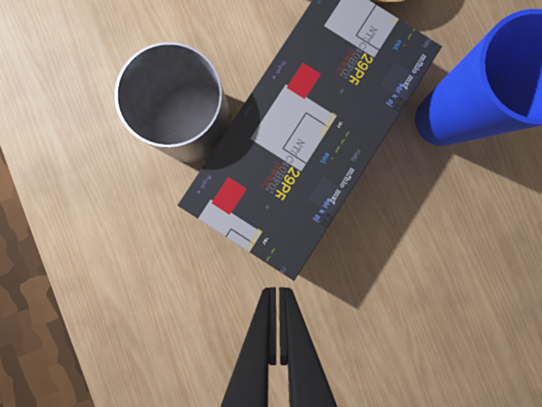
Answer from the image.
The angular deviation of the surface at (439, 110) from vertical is 7 degrees.
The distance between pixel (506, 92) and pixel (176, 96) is 25.8 cm.
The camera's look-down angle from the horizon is 88 degrees.
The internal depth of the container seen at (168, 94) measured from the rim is 5.6 cm.
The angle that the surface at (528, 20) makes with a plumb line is 6 degrees.
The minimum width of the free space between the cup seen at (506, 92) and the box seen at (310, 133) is 1.4 cm.
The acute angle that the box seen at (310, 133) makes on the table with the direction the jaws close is 57 degrees.
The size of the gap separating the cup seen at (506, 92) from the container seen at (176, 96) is 15.2 cm.
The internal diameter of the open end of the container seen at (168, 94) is 6.8 cm.
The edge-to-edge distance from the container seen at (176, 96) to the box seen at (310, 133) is 0.5 cm.
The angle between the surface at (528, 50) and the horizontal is 83 degrees.
